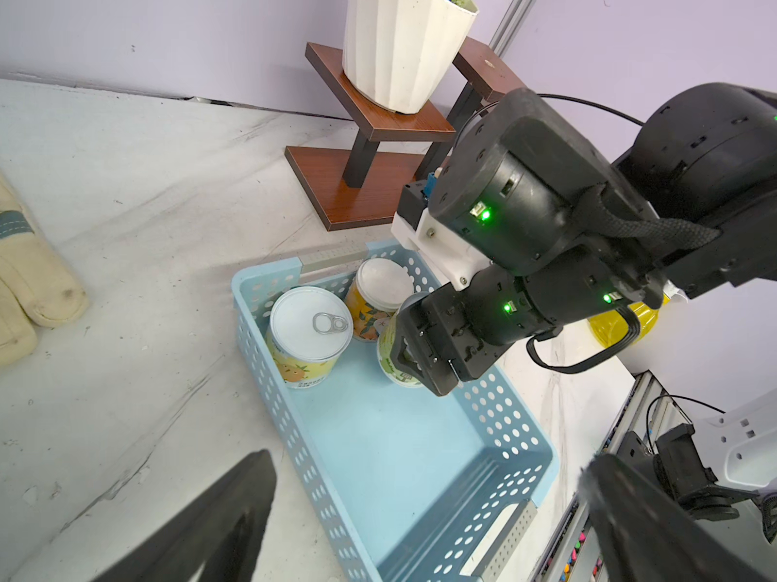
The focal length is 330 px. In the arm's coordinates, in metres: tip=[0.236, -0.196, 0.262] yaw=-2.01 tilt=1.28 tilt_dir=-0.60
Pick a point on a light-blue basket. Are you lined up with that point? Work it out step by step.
Light-blue basket: pixel (395, 443)
Spot straight below the gripper: (279, 566)
Error right in the image: about 0.084 m
Error up in the image: about 0.100 m
Image right, in the arm's axes = (cos(yaw), sin(yaw)) = (cos(-2.01), sin(-2.01)) = (-0.425, -0.905)
Image up, in the arm's axes = (-sin(yaw), cos(yaw)) = (0.905, -0.425)
Move = error right * image right + error up * image up = 0.084 * (-0.425, -0.905) + 0.100 * (0.905, -0.425) = (0.055, -0.119) m
Target = tip + move = (0.236, -0.196) + (0.055, -0.119) = (0.291, -0.315) m
Length of the move = sqrt(0.055^2 + (-0.119)^2) = 0.131 m
Lined up (within 0.02 m)? 0.131 >= 0.02, so no
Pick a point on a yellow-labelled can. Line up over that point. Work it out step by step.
Yellow-labelled can: pixel (310, 327)
Spot straight below the gripper: (279, 566)
Error right in the image: about -0.035 m (measured in the arm's xy plane; from this camera angle, the point appears right of the landing spot)
Error up in the image: about 0.156 m
Image right, in the arm's axes = (cos(yaw), sin(yaw)) = (cos(-2.01), sin(-2.01)) = (-0.425, -0.905)
Image up, in the arm's axes = (-sin(yaw), cos(yaw)) = (0.905, -0.425)
Move = error right * image right + error up * image up = -0.035 * (-0.425, -0.905) + 0.156 * (0.905, -0.425) = (0.156, -0.035) m
Target = tip + move = (0.236, -0.196) + (0.156, -0.035) = (0.392, -0.231) m
Length of the move = sqrt(0.156^2 + (-0.035)^2) = 0.160 m
Lined up to begin with (within 0.02 m)? 0.160 >= 0.02, so no
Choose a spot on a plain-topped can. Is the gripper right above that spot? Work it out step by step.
Plain-topped can: pixel (382, 285)
Spot straight below the gripper: (279, 566)
Error right in the image: about 0.023 m
Error up in the image: about 0.220 m
Image right, in the arm's axes = (cos(yaw), sin(yaw)) = (cos(-2.01), sin(-2.01)) = (-0.425, -0.905)
Image up, in the arm's axes = (-sin(yaw), cos(yaw)) = (0.905, -0.425)
Move = error right * image right + error up * image up = 0.023 * (-0.425, -0.905) + 0.220 * (0.905, -0.425) = (0.189, -0.114) m
Target = tip + move = (0.236, -0.196) + (0.189, -0.114) = (0.425, -0.310) m
Length of the move = sqrt(0.189^2 + (-0.114)^2) = 0.221 m
Lined up (within 0.02 m)? 0.221 >= 0.02, so no
